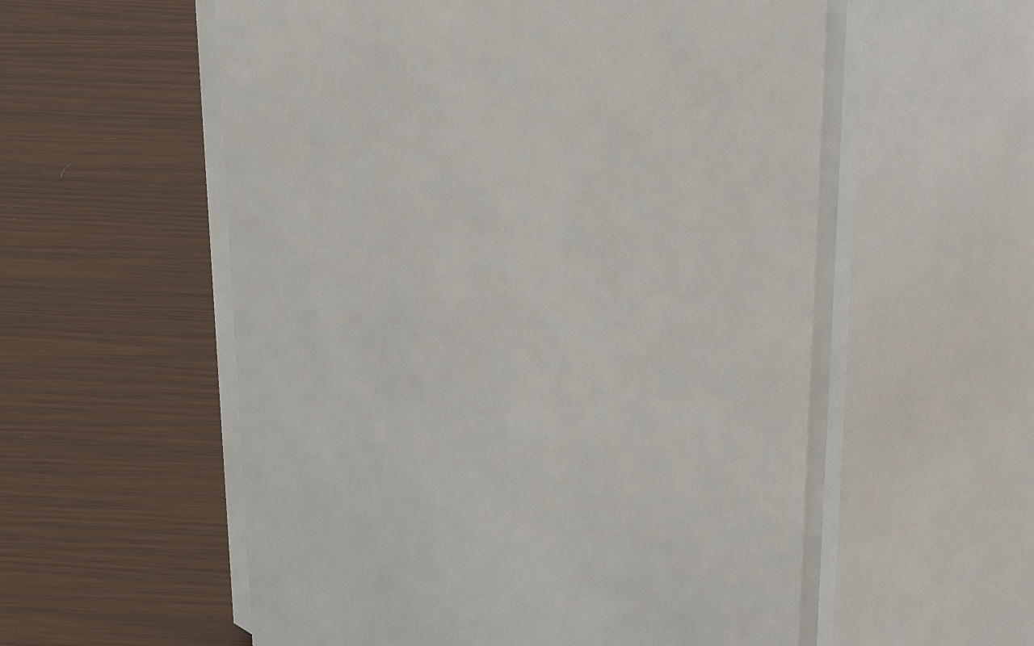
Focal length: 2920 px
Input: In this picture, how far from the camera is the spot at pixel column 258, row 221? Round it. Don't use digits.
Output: fifty-eight centimetres
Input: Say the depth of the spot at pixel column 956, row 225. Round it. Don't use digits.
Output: forty-nine centimetres
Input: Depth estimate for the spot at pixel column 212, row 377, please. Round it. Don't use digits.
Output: seventy-six centimetres
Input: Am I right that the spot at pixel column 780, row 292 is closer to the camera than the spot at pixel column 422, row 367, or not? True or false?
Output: true
